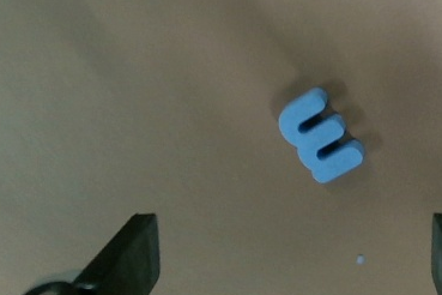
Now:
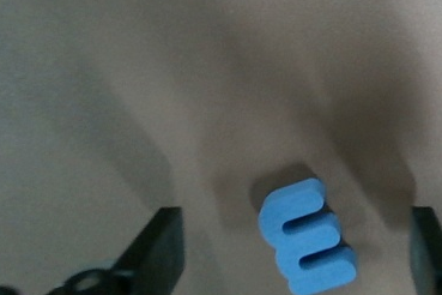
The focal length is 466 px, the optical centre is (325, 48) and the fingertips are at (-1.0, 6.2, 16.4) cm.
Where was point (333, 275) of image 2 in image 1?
[345, 161]
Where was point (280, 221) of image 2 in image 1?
[296, 123]
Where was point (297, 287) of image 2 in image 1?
[319, 175]
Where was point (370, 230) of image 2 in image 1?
[371, 123]
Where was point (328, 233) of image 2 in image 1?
[334, 127]
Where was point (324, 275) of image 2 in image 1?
[337, 162]
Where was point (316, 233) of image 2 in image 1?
[324, 129]
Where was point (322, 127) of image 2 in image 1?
[331, 52]
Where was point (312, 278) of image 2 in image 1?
[329, 166]
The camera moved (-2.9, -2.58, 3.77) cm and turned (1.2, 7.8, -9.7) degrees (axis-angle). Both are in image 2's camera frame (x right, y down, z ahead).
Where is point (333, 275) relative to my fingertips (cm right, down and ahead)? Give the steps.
Same point in image 1: (345, 161)
Lens distortion: small
Without the rotation = (345, 161) rotated by (-1.2, -7.8, 9.7) degrees = (261, 168)
Parallax in y = 168 - 275 = -107 px
Pixels from centre = 168 - 48 = 120 px
Depth = (focal length · move down - pixels from centre · move ahead) / parallax = (466 · (-2.58) - 120 · 3.77) / (-107) = (-1202.28 - 452.4) / (-107) = -1654.68 / (-107) = 15.5 cm
Right of the camera = (x - centre x) · depth / focal length = (333 - 325) · 15.5 / 466 = 0.3 cm
Down from the camera = (y - centre y) · depth / focal length = (275 - 48) · 15.5 / 466 = 7.6 cm
From the fingertips = (right, down, depth) - fingertips = (0.3, 7.6, 15.5) - (-1.0, 6.2, 16.4) = (1.3, 1.4, -0.9) cm
Between the fingers? maybe
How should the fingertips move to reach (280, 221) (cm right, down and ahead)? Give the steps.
Same point in image 1: (296, 123)
Lens distortion: small
Without the rotation = (296, 123) rotated by (-1.2, -7.8, 9.7) degrees = (218, 123)
Parallax in y = 123 - 221 = -98 px
Pixels from centre = 123 - 48 = 75 px
Depth = (focal length · move down - pixels from centre · move ahead) / parallax = (466 · (-2.58) - 75 · 3.77) / (-98) = (-1202.28 - 282.75) / (-98) = -1485.03 / (-98) = 15.2 cm
Right of the camera = (x - centre x) · depth / focal length = (280 - 325) · 15.2 / 466 = -1.5 cm
Down from the camera = (y - centre y) · depth / focal length = (221 - 48) · 15.2 / 466 = 5.6 cm
From the fingertips = (right, down, depth) - fingertips = (-1.5, 5.6, 15.2) - (-1.0, 6.2, 16.4) = (-0.5, -0.6, -1.2) cm
Between the fingers? yes
